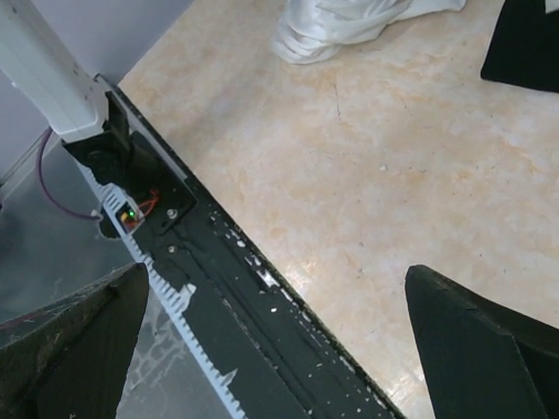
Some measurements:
Input: How much extra depth does the spot at pixel <351, 312> have over the spot at pixel <58, 379>? Roughly is fine.
Output: Approximately 14 inches.
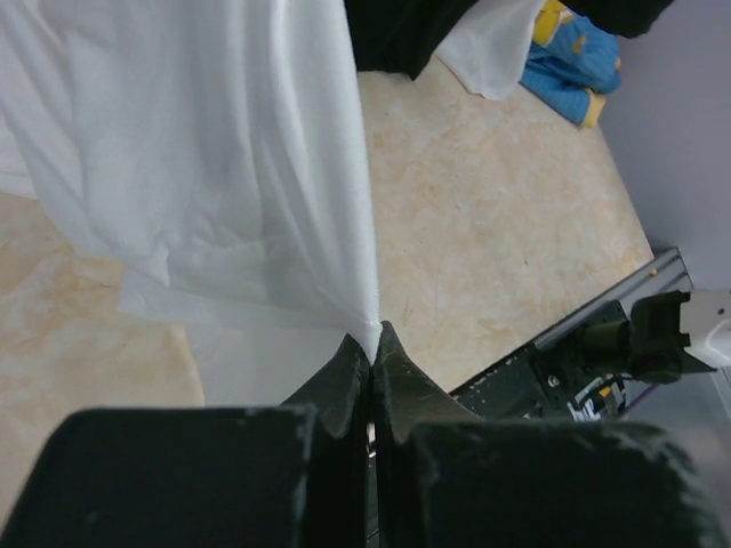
Input: How much extra depth does the spot at pixel <507, 63> have over the spot at pixel <240, 528>? Roughly is fine.
Output: Approximately 22 inches.
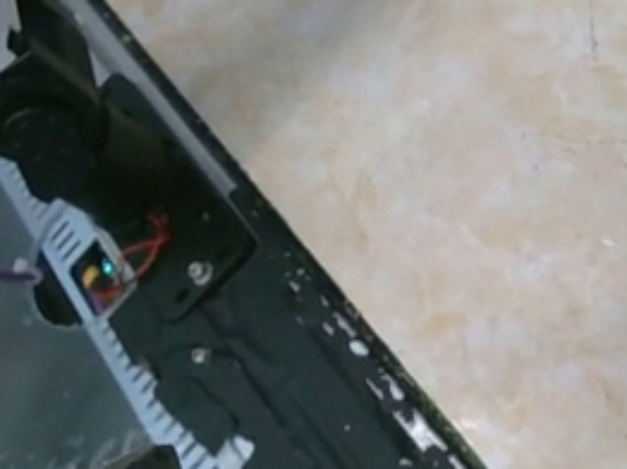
Input: How much extra depth does the spot at pixel <532, 82> have over the spot at pixel <475, 467>? Roughly is fine.
Output: Approximately 3 inches.
